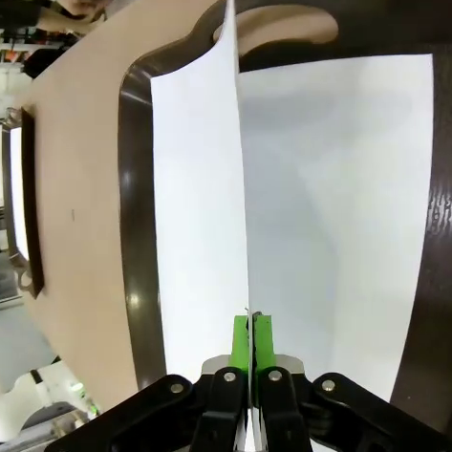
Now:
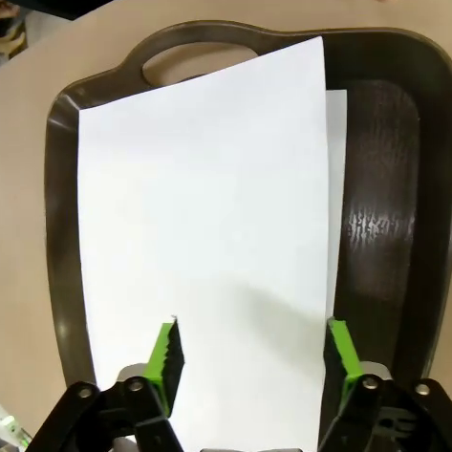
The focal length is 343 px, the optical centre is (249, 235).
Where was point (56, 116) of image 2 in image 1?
[128, 88]
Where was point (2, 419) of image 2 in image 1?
[72, 386]
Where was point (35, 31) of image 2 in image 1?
[114, 12]
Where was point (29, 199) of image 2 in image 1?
[106, 172]
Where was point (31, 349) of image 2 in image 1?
[103, 319]
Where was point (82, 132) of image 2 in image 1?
[155, 102]
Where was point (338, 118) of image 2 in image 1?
[424, 85]
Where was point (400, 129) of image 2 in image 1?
out of view
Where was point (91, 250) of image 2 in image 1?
[165, 224]
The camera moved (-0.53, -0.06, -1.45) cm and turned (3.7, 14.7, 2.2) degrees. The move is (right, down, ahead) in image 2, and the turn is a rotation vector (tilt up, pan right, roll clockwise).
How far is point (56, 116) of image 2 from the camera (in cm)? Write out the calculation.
Same point in image 1: (128, 88)
Lens distortion: too large to triangulate
Estimated depth: about 23.6 cm
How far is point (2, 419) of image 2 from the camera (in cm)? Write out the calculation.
Same point in image 1: (72, 386)
Lens distortion: too large to triangulate
Estimated depth: about 65.6 cm
